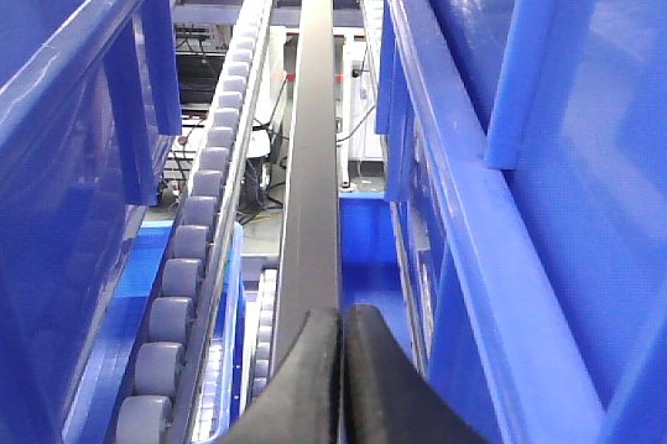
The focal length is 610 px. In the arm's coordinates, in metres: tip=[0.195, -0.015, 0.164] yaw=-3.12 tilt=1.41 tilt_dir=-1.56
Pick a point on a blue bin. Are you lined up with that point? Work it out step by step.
Blue bin: pixel (61, 82)
Spot straight below the gripper: (339, 369)
Error right in the image ≈ -0.108 m
Error up in the image ≈ 0.143 m
Image right, in the arm's axes = (cos(yaw), sin(yaw)) = (cos(-3.12), sin(-3.12)) = (-1.000, -0.022)
Image up, in the arm's axes = (-sin(yaw), cos(yaw)) = (0.022, -1.000)
Move = error right × image right + error up × image up = -0.108 × (-1.000, -0.022) + 0.143 × (0.022, -1.000) = (0.111, -0.141) m
New position = tip + move = (0.195, -0.015) + (0.111, -0.141) = (0.306, -0.156) m
Length of the move = √(0.111² + (-0.141)²) = 0.179 m
Lined up (within 0.02 m)? 0.179 ≥ 0.02, so no
